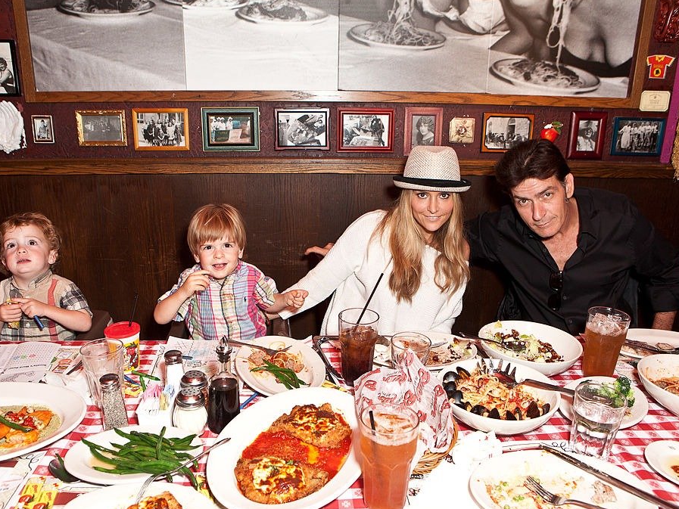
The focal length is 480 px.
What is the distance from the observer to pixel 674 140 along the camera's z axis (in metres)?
3.22

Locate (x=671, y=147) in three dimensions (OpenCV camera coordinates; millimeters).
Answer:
(2161, -701, 3236)

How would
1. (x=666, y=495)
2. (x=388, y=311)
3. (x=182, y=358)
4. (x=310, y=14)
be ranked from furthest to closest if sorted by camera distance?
(x=310, y=14), (x=388, y=311), (x=182, y=358), (x=666, y=495)

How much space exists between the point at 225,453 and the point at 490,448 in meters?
0.65

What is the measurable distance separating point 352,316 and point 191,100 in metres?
1.98

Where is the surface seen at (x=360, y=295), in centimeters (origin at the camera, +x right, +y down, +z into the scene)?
(11, 21, 250)

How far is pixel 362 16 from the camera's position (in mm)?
2844

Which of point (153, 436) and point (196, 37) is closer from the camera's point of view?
point (153, 436)

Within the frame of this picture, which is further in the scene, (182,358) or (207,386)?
(182,358)

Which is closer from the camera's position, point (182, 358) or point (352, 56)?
point (182, 358)

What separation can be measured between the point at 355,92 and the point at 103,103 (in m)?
1.54

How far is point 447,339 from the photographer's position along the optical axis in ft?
5.97

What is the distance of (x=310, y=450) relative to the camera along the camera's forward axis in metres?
1.21

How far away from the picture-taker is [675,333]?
1.92 meters

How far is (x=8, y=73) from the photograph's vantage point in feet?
9.18

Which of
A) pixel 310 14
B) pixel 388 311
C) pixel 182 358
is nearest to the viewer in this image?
pixel 182 358

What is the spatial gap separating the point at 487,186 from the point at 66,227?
2719 millimetres

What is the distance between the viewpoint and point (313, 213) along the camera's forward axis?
3141 millimetres

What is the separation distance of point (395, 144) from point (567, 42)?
1190mm

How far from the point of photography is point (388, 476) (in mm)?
1017

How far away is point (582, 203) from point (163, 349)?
2.06 m

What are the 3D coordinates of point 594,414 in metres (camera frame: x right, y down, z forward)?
(0.62, 0.39, 1.20)

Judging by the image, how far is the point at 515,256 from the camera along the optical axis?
249 cm
